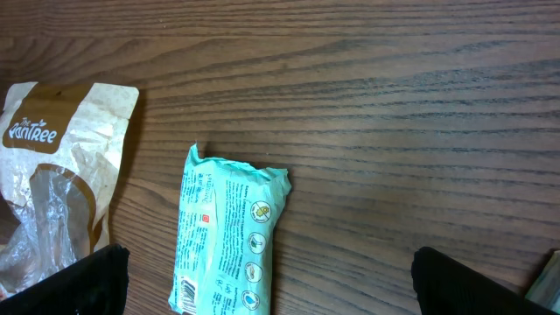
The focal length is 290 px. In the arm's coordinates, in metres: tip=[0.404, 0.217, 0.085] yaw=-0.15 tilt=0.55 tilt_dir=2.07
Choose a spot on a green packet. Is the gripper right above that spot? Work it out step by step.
Green packet: pixel (232, 199)
Going straight down, the gripper lands at: (327, 211)
Gap right in the image ≈ -0.055 m
Gap up in the image ≈ 0.008 m
Image right, in the arm's axes = (cos(yaw), sin(yaw)) = (cos(-0.15), sin(-0.15)) = (0.989, -0.149)
Image up, in the arm's axes = (-sin(yaw), cos(yaw)) = (0.149, 0.989)
Move = gap right · image right + gap up · image up = -0.055 · (0.989, -0.149) + 0.008 · (0.149, 0.989) = (-0.053, 0.016) m
New position = tip + move = (0.404, 0.217) + (-0.053, 0.016) = (0.351, 0.233) m
Length of the move = √((-0.053)² + 0.016²) = 0.055 m
Lined up (within 0.02 m)? 0.055 ≥ 0.02, so no
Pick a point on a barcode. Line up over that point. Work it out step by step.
Barcode: pixel (187, 288)
Going straight down, the gripper lands at: (327, 211)
Gap right in the image ≈ -0.092 m
Gap up in the image ≈ -0.055 m
Image right, in the arm's axes = (cos(yaw), sin(yaw)) = (cos(-0.15), sin(-0.15)) = (0.989, -0.149)
Image up, in the arm's axes = (-sin(yaw), cos(yaw)) = (0.149, 0.989)
Move = gap right · image right + gap up · image up = -0.092 · (0.989, -0.149) + (-0.055) · (0.149, 0.989) = (-0.099, -0.041) m
New position = tip + move = (0.404, 0.217) + (-0.099, -0.041) = (0.305, 0.176) m
Length of the move = √((-0.099)² + (-0.041)²) = 0.107 m
Already lined up (within 0.02 m)? 0.107 ≥ 0.02, so no
